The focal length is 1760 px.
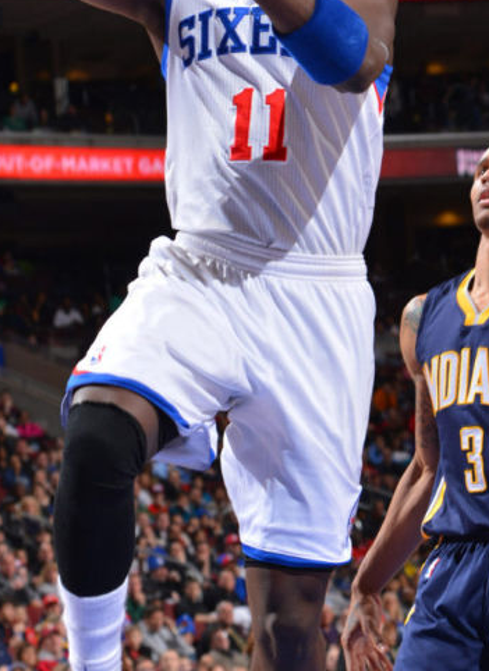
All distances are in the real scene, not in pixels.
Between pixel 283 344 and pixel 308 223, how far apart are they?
32cm

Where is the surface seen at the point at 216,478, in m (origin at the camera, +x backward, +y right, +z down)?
(-21.95, -0.35, 1.77)

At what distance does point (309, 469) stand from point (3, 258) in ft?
81.4

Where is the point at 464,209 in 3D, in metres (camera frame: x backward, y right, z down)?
(-31.61, 3.95, -2.26)

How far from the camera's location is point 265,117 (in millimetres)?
4160

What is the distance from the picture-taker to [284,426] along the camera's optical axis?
13.7 feet

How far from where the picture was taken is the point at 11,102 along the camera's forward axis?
86.9 feet

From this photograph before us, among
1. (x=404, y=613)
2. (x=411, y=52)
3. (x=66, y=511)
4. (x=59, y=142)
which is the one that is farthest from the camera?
(x=411, y=52)

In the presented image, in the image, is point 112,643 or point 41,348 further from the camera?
point 41,348

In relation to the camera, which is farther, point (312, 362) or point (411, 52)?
point (411, 52)

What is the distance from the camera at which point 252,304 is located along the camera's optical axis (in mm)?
4172

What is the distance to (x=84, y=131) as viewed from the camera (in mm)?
26201

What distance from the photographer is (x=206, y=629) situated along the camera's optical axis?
47.8ft

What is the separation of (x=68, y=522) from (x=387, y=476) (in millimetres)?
19591

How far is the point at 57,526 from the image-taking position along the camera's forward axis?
390 cm

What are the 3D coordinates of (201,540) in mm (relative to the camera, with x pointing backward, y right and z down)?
(-18135, -442, 2100)

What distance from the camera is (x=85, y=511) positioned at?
12.6ft

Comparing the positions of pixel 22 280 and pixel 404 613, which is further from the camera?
pixel 22 280

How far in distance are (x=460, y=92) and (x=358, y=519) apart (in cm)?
928

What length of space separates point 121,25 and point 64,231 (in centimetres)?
370

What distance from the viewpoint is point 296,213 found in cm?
425

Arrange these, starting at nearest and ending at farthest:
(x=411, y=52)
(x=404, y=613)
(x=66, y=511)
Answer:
(x=66, y=511)
(x=404, y=613)
(x=411, y=52)

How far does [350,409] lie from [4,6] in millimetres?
23943
